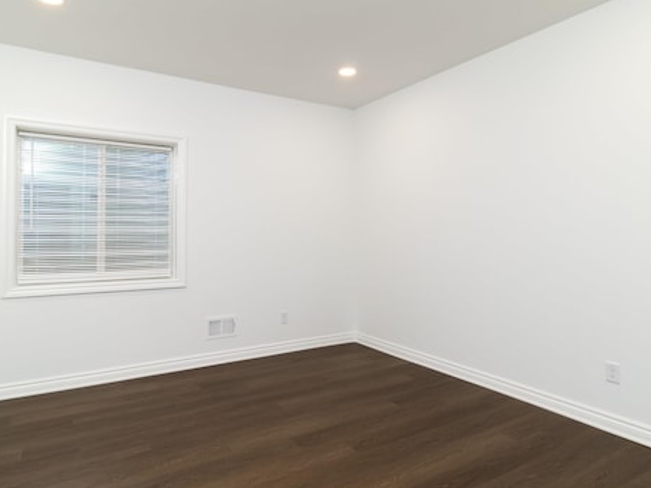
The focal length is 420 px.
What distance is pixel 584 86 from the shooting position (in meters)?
2.80

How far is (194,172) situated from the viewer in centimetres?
385

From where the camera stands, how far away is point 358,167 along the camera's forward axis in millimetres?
4811

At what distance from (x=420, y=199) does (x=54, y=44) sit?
3313 mm

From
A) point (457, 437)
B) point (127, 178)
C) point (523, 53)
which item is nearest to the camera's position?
point (457, 437)

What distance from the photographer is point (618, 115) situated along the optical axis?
104 inches

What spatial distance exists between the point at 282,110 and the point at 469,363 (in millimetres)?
3031

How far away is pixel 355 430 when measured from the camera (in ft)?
8.83

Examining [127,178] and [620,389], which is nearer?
[620,389]

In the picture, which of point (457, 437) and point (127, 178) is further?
point (127, 178)

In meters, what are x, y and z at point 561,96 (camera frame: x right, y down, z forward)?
(1.64, -1.03, 2.92)

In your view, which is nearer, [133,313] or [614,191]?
[614,191]

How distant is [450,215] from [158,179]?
2.70m

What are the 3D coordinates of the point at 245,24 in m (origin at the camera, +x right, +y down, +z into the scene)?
(-0.56, -1.52, 2.82)

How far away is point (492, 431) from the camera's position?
8.83 feet

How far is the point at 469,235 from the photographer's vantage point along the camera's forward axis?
3.58 metres

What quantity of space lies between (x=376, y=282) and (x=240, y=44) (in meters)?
2.72

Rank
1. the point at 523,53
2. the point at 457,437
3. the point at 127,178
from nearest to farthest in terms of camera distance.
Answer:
the point at 457,437 < the point at 523,53 < the point at 127,178

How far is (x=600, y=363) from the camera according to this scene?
277 centimetres

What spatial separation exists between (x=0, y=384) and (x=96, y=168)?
1829mm

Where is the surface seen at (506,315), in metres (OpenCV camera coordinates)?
(1.40, 0.55, 3.31)

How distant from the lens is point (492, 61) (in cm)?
335

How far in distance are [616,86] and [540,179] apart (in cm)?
72
